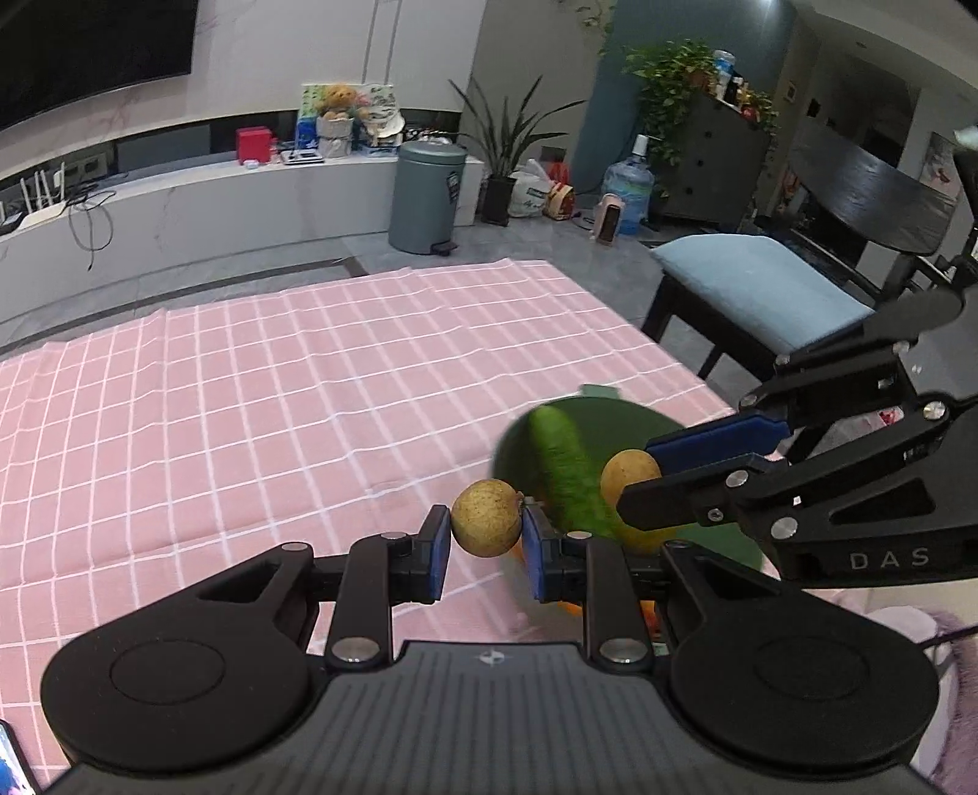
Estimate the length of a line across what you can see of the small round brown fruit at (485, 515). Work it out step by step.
True size ≈ 2.7 cm
Edges: (484, 558), (487, 479)
Size in pixels = sqrt((487 - 484)^2 + (558 - 479)^2) = 79 px
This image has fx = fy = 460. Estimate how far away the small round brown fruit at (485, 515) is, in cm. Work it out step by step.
Depth = focal length * true size / size in pixels = 460 * 2.7 / 79 = 15.7 cm
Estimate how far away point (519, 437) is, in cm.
31.3
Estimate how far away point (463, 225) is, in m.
1.963
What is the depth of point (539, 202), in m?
2.176
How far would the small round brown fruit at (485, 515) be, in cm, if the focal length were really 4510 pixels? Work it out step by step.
Depth = focal length * true size / size in pixels = 4510 * 2.7 / 79 = 154.1 cm
